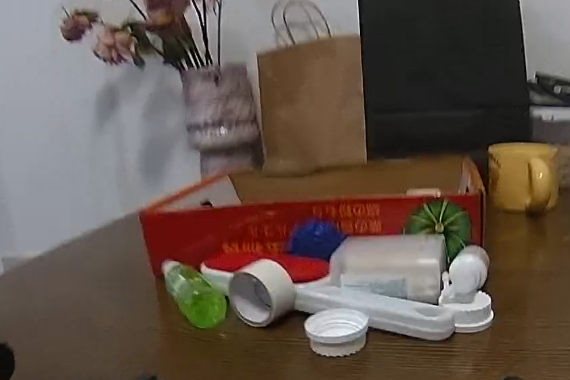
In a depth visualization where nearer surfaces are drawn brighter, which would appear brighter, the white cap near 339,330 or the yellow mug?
the white cap
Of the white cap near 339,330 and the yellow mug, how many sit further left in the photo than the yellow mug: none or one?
one
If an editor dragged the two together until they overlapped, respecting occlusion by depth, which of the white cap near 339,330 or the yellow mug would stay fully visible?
the white cap
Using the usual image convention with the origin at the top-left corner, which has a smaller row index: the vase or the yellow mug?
the vase
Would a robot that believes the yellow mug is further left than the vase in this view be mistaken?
yes
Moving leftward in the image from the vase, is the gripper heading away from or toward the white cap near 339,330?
away from
